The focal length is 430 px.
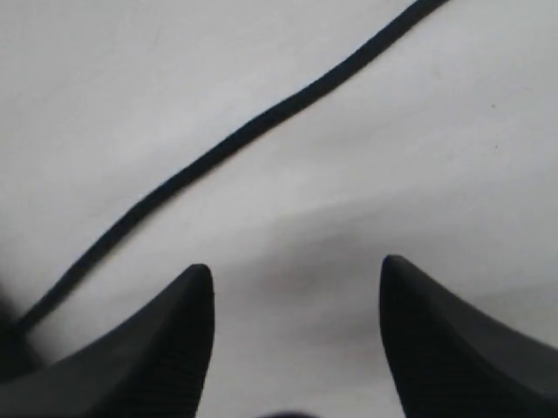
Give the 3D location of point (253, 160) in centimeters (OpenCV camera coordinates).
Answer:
(-1.0, -1.1, 17.1)

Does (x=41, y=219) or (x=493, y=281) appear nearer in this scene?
(x=493, y=281)

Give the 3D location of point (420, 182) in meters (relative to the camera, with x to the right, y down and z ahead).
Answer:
(0.054, -0.002, 0.162)

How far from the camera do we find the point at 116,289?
0.605 feet

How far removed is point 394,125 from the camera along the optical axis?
162 millimetres

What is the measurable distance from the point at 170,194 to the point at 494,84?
130 mm

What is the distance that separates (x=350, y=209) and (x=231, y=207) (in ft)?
0.156

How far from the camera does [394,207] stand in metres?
0.164

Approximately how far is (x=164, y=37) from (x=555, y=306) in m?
0.179

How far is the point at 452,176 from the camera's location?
0.525 feet

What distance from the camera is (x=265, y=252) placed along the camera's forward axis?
173 mm

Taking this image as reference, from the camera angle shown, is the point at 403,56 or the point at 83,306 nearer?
the point at 403,56

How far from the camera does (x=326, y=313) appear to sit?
17.1 centimetres

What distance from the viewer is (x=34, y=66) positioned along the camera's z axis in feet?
0.592

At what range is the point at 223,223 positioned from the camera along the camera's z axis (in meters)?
0.175

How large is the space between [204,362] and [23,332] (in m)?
0.131

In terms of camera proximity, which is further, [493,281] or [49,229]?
[49,229]

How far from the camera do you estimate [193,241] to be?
0.177 metres

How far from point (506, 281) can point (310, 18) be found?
0.122m

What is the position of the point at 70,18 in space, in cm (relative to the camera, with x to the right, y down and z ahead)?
(-8.4, -6.9, 17.6)

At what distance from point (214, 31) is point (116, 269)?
0.349 ft
